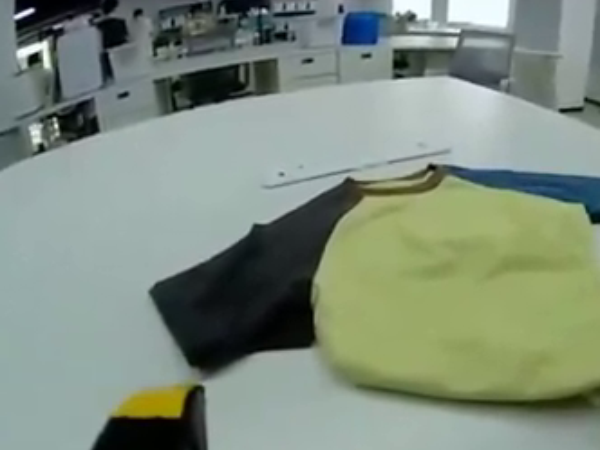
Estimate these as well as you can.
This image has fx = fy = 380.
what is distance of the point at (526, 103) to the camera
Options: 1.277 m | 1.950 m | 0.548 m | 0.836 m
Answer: 0.836 m
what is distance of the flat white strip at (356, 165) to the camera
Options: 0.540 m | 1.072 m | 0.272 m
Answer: 0.540 m
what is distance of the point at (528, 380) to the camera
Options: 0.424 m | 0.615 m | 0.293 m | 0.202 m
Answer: 0.202 m
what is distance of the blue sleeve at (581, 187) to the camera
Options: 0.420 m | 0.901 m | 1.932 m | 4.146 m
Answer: 0.420 m
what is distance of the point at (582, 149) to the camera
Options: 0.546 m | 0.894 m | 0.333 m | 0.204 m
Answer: 0.546 m
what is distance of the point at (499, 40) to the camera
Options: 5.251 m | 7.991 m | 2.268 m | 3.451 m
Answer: 2.268 m
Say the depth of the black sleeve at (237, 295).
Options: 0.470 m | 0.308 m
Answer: 0.308 m
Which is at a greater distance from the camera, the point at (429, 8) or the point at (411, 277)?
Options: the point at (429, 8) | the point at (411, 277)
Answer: the point at (429, 8)
